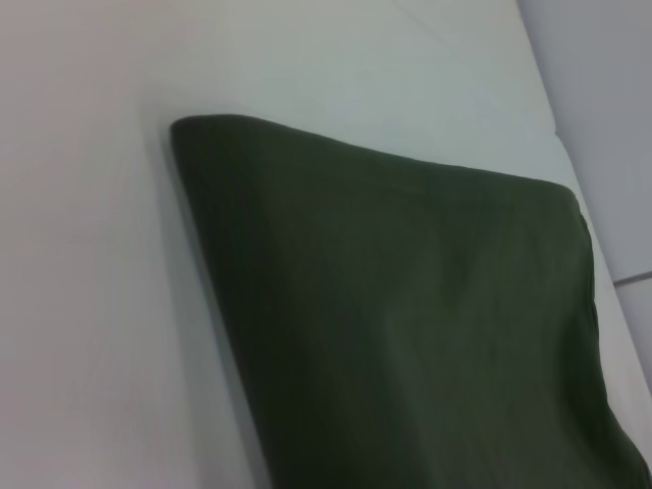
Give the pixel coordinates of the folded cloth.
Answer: (408, 325)
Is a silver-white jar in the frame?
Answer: No.
